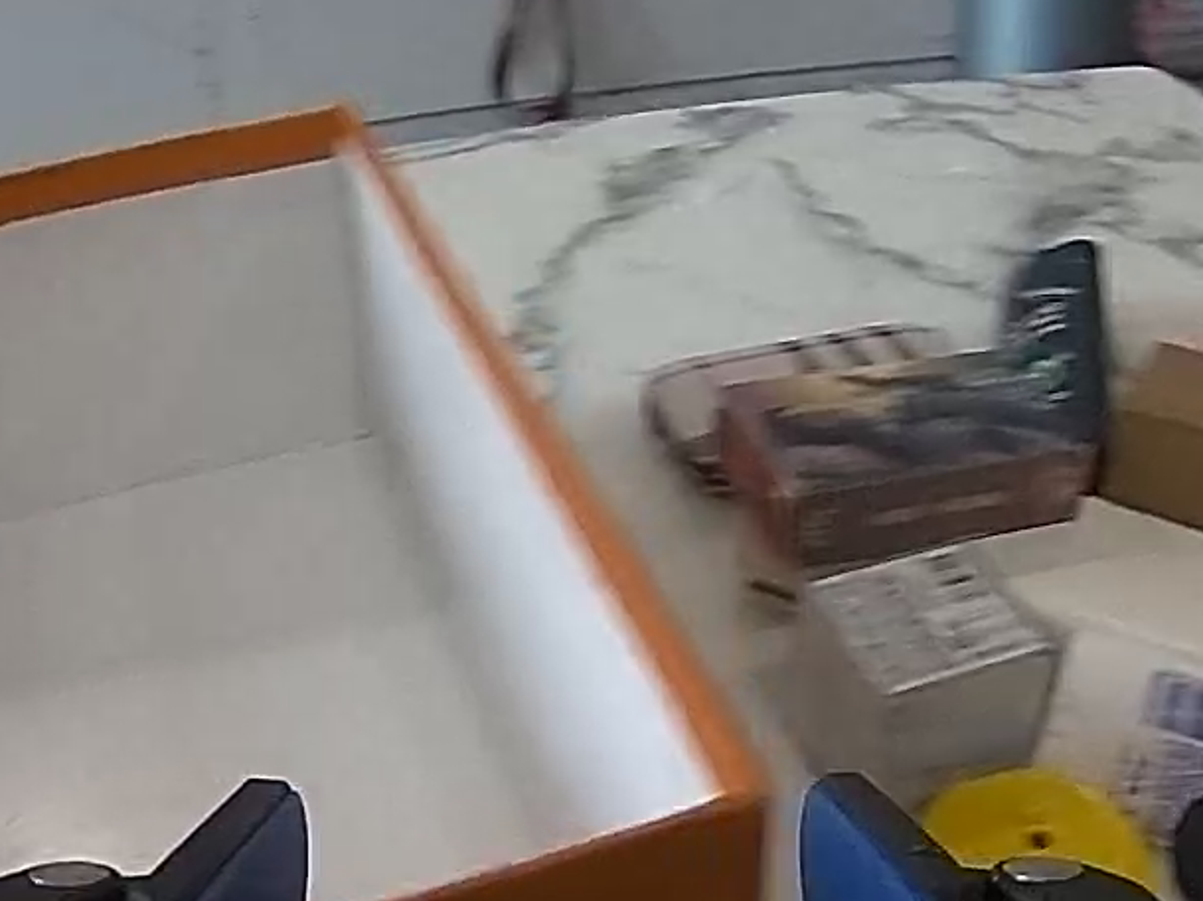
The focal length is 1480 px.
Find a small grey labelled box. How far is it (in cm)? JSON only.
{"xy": [921, 676], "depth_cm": 30.1}
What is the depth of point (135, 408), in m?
0.436
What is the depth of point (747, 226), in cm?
58.9
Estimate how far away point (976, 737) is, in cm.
30.9
